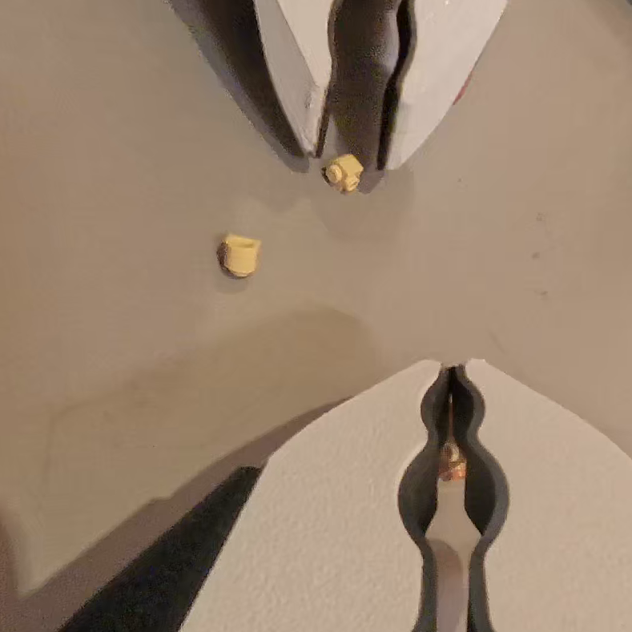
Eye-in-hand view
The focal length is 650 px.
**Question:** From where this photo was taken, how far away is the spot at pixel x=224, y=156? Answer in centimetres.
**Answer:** 20.0 cm from the camera.

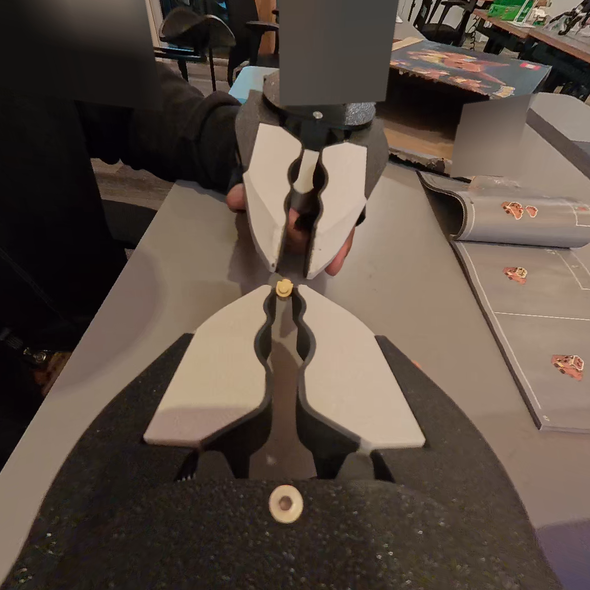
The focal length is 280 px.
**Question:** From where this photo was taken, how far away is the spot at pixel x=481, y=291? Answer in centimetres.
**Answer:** 26.2 cm from the camera.

